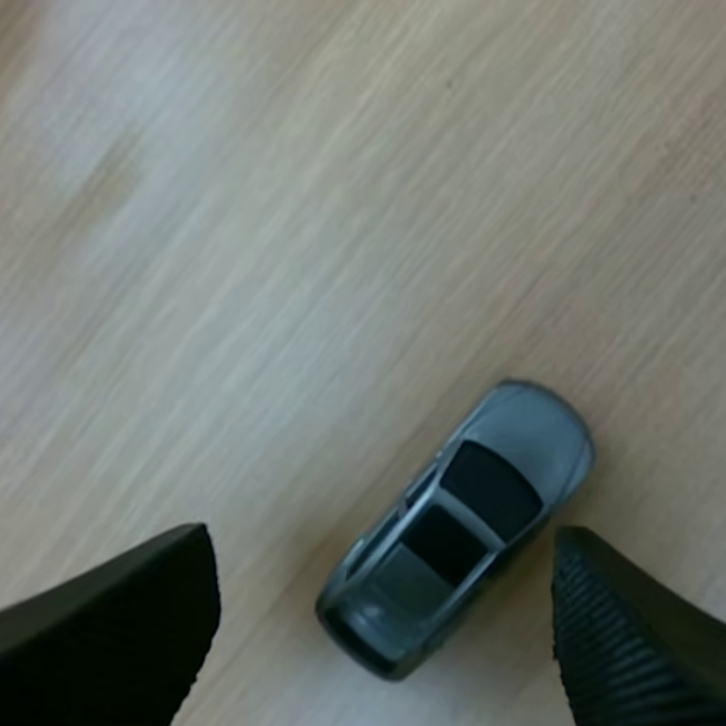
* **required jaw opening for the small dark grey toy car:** 2.4 cm
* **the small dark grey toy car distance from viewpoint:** 12.0 cm
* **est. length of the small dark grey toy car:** 6.5 cm
